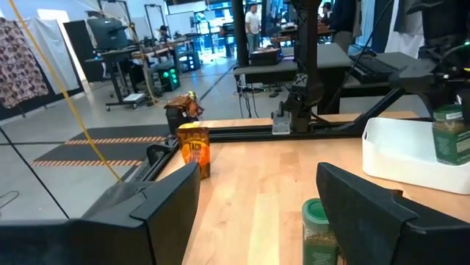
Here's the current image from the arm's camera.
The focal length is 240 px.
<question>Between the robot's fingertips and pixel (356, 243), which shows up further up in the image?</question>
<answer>The robot's fingertips</answer>
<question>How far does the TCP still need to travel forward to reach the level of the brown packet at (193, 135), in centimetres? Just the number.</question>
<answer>41.4</answer>
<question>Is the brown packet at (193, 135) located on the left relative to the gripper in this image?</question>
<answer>Yes</answer>
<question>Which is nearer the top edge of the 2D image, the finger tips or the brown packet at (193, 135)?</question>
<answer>The brown packet at (193, 135)</answer>
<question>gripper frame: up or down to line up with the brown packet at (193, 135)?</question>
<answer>down</answer>
